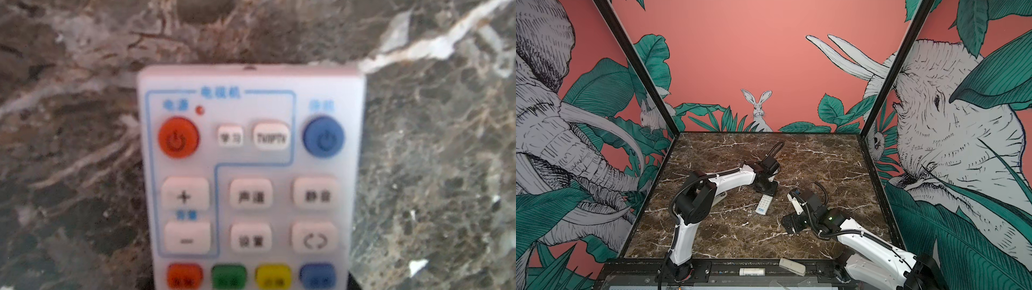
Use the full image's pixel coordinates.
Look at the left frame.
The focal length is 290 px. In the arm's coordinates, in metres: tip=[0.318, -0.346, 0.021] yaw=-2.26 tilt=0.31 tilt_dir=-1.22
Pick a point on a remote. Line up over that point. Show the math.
Remote: pixel (252, 176)
Where the gripper would land: (247, 281)
Gap right in the picture ≈ -0.002 m
Gap up in the picture ≈ 0.044 m
Picture right, in the arm's axes = (cos(yaw), sin(yaw)) = (cos(-2.26), sin(-2.26)) = (-0.636, -0.772)
Picture up, in the arm's axes = (-sin(yaw), cos(yaw)) = (0.772, -0.636)
Move = gap right × picture right + gap up × picture up = -0.002 × (-0.636, -0.772) + 0.044 × (0.772, -0.636) = (0.035, -0.026) m
Target = tip + move = (0.318, -0.346) + (0.035, -0.026) = (0.353, -0.372) m
Length of the move = √(0.035² + (-0.026)²) = 0.044 m
Lined up to begin with (within 0.02 m)? 0.044 ≥ 0.02, so no
